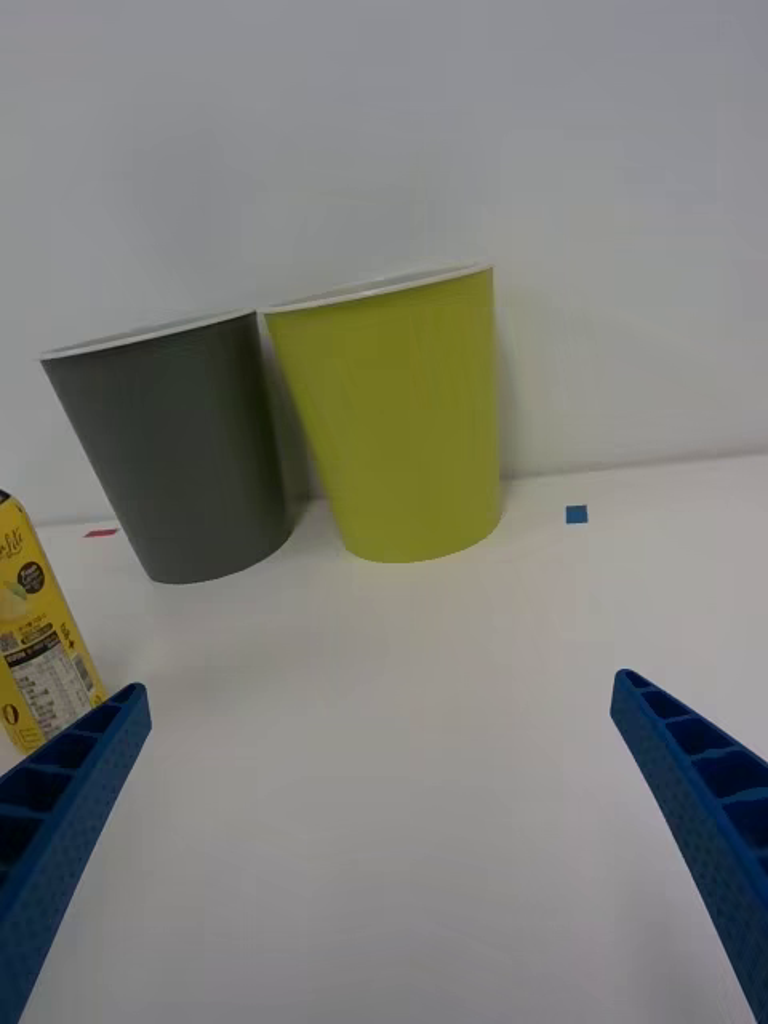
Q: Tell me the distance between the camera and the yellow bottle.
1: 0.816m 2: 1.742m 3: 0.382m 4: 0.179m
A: 3
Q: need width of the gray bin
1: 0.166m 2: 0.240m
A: 1
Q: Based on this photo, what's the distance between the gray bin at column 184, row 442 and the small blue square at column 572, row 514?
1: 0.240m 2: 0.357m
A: 2
